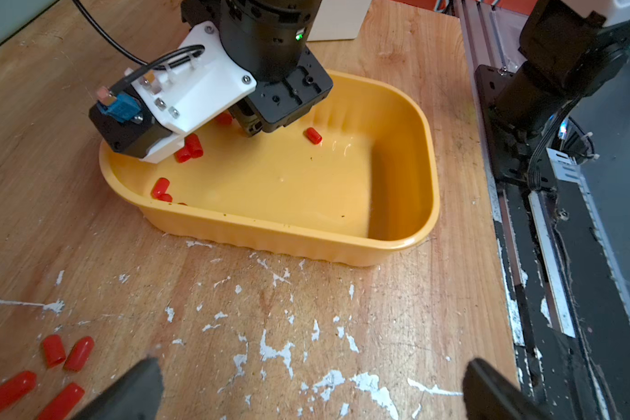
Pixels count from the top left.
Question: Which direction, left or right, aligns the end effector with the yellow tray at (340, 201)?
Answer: right

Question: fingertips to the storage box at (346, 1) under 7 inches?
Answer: no

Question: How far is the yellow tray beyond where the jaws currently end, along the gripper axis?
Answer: 7.8 inches

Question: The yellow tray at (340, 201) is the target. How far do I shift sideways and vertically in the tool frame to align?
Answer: right 1.3 inches and down 1.8 inches

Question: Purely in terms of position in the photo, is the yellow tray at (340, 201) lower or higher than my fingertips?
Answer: higher

